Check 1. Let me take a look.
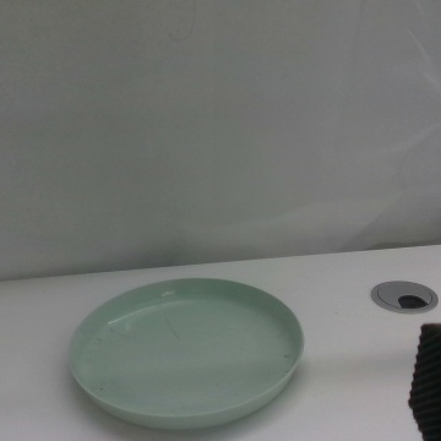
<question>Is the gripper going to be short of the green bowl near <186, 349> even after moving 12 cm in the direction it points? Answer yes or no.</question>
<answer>yes</answer>
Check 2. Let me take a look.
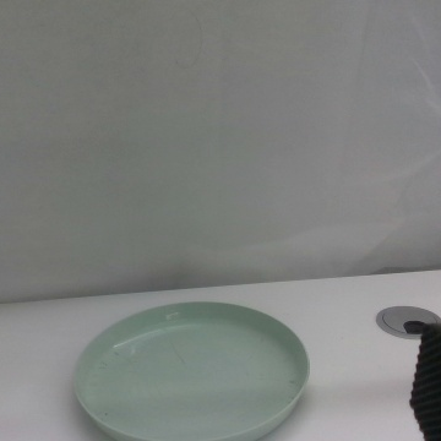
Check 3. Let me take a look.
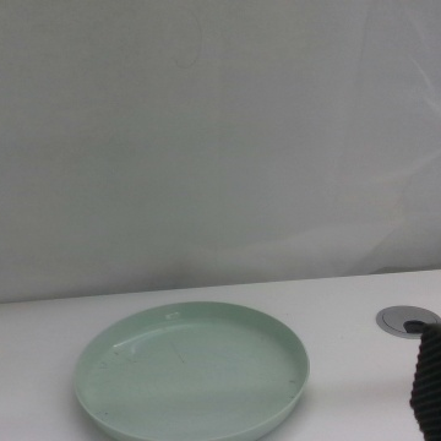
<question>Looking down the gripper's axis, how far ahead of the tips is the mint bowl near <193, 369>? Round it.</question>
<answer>29 cm</answer>
